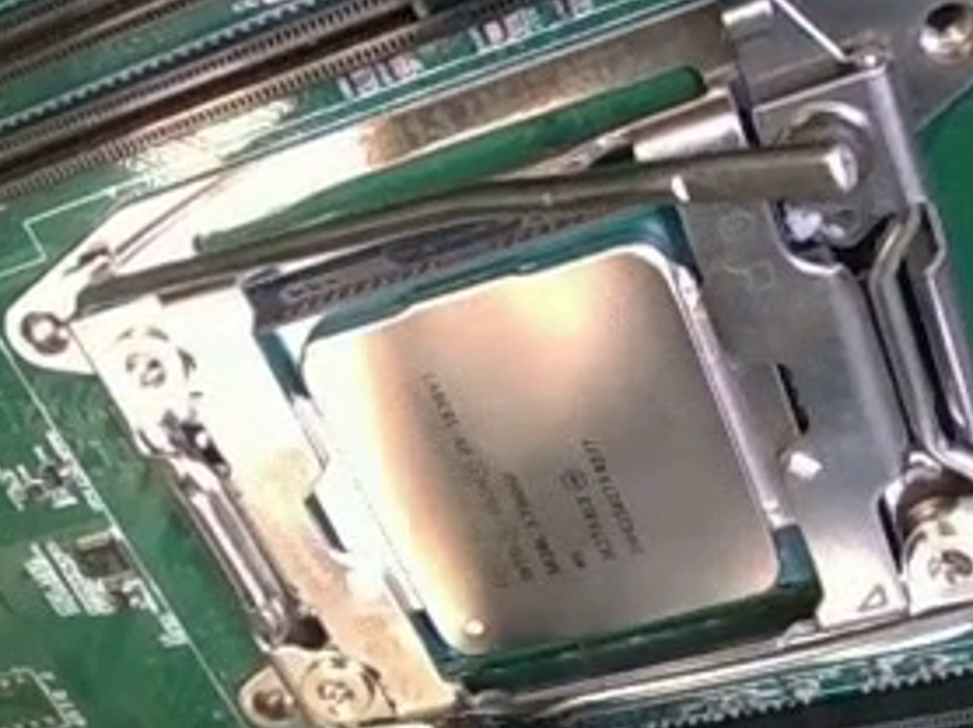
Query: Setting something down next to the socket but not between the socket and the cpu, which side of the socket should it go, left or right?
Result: Right
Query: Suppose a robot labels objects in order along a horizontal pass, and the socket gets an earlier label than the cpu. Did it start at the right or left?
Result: Right
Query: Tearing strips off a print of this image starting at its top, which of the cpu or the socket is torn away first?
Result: The socket
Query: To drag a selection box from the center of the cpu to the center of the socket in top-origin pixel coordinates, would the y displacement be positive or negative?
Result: Negative
